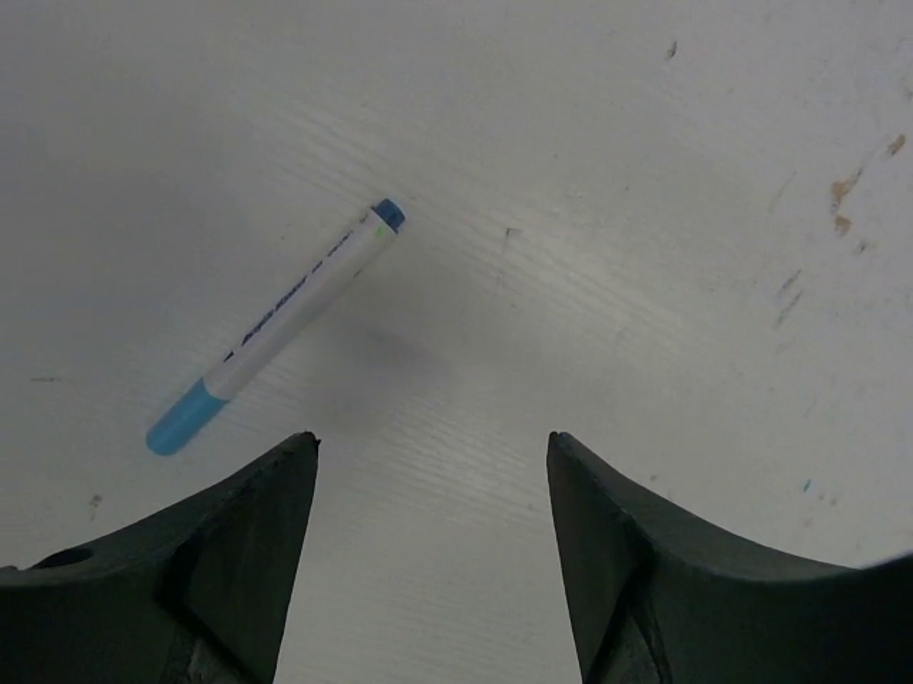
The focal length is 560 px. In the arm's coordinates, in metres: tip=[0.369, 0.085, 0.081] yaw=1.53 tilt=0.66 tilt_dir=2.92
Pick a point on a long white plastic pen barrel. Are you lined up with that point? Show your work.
Long white plastic pen barrel: at (375, 231)
Spot straight below the gripper: (417, 375)
Offset right in the image ≈ -0.014 m
Offset up in the image ≈ 0.054 m
Image right, in the arm's axes = (cos(yaw), sin(yaw)) = (cos(1.53), sin(1.53)) = (0.041, 0.999)
Image up, in the arm's axes = (-sin(yaw), cos(yaw)) = (-0.999, 0.041)
Move = offset right · image right + offset up · image up = -0.014 · (0.041, 0.999) + 0.054 · (-0.999, 0.041) = (-0.055, -0.012) m
New position = tip + move = (0.369, 0.085) + (-0.055, -0.012) = (0.314, 0.073) m
Distance to move = √((-0.055)² + (-0.012)²) = 0.056 m
Lined up (within 0.02 m)? 0.056 ≥ 0.02, so no
